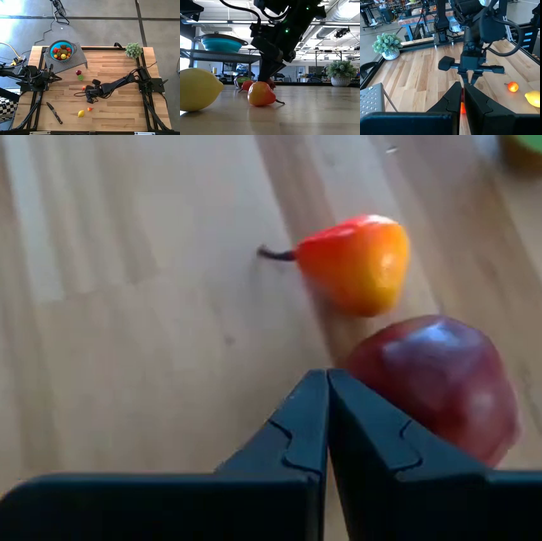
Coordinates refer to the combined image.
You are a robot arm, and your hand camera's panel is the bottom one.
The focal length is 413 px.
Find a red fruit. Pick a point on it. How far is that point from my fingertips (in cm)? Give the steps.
Where the fingertips would meet: at (332, 383), depth: about 10.9 cm
Red fruit: at (436, 383), depth: about 10.8 cm
Ahead = object depth - fingertip depth = 10.8 - 10.9 = -0.1 cm
Right of the fingertips: about 2.7 cm
Down from the fingertips: about 0.0 cm
Distance = sqrt(ahead^2 + right^2 + down^2) = sqrt((-0.1)^2 + 2.7^2 + 0.0^2) = 2.7 cm
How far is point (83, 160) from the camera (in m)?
0.14
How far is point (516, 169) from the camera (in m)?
0.17
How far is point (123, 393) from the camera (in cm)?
12.7
